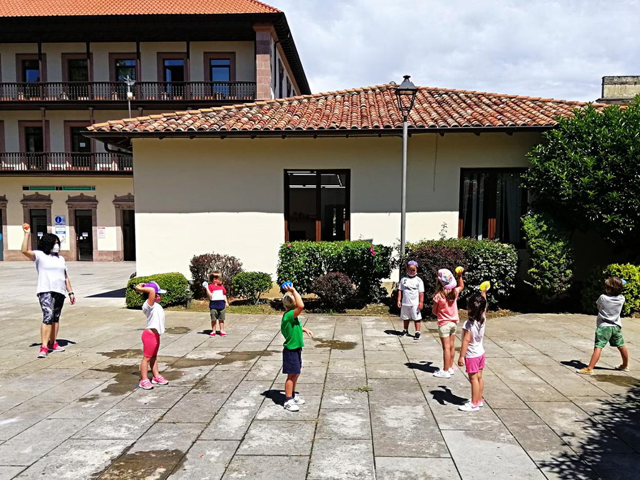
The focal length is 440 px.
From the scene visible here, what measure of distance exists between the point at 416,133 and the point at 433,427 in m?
8.42

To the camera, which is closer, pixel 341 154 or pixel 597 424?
pixel 597 424

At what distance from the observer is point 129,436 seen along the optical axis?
14.0ft

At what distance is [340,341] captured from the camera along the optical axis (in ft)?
25.7

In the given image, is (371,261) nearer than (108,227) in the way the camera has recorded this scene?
Yes

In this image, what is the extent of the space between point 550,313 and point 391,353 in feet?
17.0

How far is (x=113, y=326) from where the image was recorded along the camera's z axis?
9.09 meters

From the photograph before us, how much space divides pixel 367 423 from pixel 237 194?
848 centimetres

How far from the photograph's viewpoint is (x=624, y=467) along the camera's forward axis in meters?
3.68

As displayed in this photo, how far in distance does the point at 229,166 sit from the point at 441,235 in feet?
19.6

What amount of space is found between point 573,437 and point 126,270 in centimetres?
2087

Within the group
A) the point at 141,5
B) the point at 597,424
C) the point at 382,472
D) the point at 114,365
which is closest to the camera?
the point at 382,472

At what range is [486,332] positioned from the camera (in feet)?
27.7

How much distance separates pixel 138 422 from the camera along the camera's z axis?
4558 mm

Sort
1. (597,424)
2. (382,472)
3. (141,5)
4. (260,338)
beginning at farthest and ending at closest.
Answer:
(141,5)
(260,338)
(597,424)
(382,472)

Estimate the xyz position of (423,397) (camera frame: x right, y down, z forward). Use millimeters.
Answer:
(1232, 1873, 5243)

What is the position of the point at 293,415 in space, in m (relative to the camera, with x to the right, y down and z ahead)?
(-0.28, 1.88, 4.73)

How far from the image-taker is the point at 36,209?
25290 mm

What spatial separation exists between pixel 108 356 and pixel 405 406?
4.77 meters

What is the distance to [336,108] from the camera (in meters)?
13.2

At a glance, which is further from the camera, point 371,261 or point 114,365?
point 371,261

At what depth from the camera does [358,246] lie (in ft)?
34.1

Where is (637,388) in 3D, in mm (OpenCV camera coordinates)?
(4004, 1876, 5526)
